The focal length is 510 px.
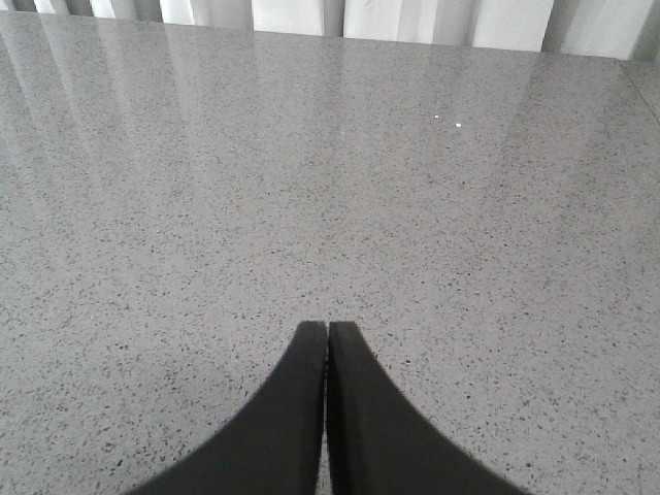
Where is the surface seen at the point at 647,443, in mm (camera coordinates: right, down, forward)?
(194, 126, 310)

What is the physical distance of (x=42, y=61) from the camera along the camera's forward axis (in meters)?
0.641

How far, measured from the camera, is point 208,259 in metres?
0.410

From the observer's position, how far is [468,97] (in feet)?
2.007

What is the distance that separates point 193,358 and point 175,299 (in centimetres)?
5.5

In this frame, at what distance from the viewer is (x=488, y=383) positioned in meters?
0.338

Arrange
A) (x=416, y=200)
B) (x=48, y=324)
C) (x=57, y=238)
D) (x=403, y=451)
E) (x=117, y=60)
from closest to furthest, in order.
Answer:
(x=403, y=451) → (x=48, y=324) → (x=57, y=238) → (x=416, y=200) → (x=117, y=60)

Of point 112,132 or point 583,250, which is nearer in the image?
point 583,250

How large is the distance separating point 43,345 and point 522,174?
0.438 m

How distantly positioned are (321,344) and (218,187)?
1.297ft

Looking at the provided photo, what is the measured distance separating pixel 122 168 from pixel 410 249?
28.5 cm

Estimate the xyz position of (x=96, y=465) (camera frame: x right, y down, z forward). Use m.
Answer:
(-0.131, 0.131, 0.292)

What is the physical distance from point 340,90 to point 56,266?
1.224ft

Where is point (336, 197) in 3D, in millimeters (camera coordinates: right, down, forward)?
(9, -35, 472)

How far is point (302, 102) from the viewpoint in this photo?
0.592 meters

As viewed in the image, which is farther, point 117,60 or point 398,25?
point 398,25

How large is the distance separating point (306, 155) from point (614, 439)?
35.1 cm

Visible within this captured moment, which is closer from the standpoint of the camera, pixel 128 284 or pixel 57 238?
pixel 128 284

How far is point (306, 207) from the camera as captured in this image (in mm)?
460

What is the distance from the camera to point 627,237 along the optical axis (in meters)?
0.445

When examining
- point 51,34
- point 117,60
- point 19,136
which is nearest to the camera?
point 19,136

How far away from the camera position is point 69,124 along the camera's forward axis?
1.777 ft

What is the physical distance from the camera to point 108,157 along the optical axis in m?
0.502
